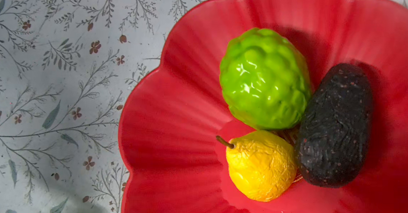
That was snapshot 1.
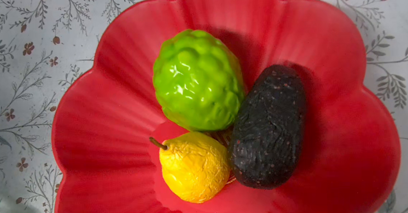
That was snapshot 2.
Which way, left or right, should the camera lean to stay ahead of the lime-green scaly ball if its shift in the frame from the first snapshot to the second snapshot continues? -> left
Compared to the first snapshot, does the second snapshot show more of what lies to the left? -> no
